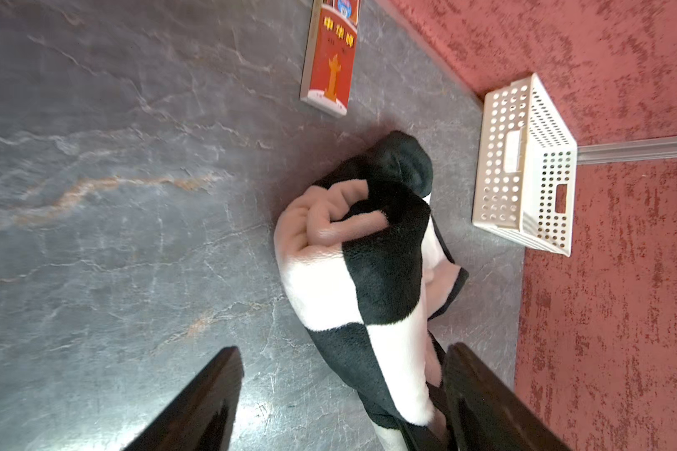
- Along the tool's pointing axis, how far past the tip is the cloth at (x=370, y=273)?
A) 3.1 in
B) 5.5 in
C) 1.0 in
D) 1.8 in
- A) 3.1 in
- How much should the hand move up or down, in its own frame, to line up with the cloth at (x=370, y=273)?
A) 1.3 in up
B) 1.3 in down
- B) 1.3 in down
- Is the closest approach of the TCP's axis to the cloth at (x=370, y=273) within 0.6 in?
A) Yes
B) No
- B) No
